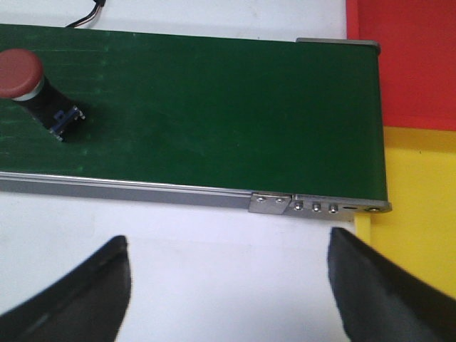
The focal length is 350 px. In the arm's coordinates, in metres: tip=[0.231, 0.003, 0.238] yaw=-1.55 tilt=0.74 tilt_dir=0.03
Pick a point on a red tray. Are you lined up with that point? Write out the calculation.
Red tray: at (407, 58)
Going straight down, the gripper lands at: (236, 289)
Offset right in the picture ≈ 0.203 m
Offset up in the picture ≈ 0.246 m
Picture right, in the arm's axes = (cos(yaw), sin(yaw)) = (cos(-1.55), sin(-1.55)) = (0.021, -1.000)
Picture up, in the arm's axes = (-sin(yaw), cos(yaw)) = (1.000, 0.021)
Move = offset right × picture right + offset up × picture up = 0.203 × (0.021, -1.000) + 0.246 × (1.000, 0.021) = (0.250, -0.198) m
New position = tip + move = (0.231, 0.003) + (0.250, -0.198) = (0.481, -0.195) m
Distance to move = √(0.250² + (-0.198)²) = 0.319 m
Lined up (within 0.02 m)? 0.319 ≥ 0.02, so no
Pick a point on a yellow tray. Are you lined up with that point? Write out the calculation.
Yellow tray: at (420, 206)
Going straight down, the gripper lands at: (236, 289)
Offset right in the picture ≈ 0.183 m
Offset up in the picture ≈ 0.073 m
Picture right, in the arm's axes = (cos(yaw), sin(yaw)) = (cos(-1.55), sin(-1.55)) = (0.021, -1.000)
Picture up, in the arm's axes = (-sin(yaw), cos(yaw)) = (1.000, 0.021)
Move = offset right × picture right + offset up × picture up = 0.183 × (0.021, -1.000) + 0.073 × (1.000, 0.021) = (0.077, -0.181) m
New position = tip + move = (0.231, 0.003) + (0.077, -0.181) = (0.308, -0.178) m
Distance to move = √(0.077² + (-0.181)²) = 0.197 m
Lined up (within 0.02 m)? 0.197 ≥ 0.02, so no
